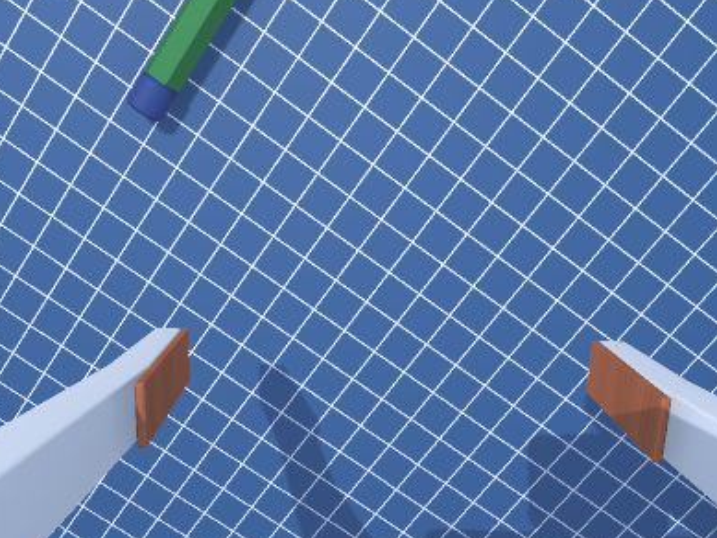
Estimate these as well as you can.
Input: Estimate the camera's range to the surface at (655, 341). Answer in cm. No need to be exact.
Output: 18 centimetres
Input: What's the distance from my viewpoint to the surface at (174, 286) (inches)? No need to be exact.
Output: 7 inches
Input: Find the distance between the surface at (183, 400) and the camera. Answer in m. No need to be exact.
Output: 0.19 metres
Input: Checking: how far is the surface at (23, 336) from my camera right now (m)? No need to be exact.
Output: 0.19 metres
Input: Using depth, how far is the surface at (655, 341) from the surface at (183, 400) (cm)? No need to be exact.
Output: 15 centimetres
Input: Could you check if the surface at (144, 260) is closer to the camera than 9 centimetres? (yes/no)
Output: no
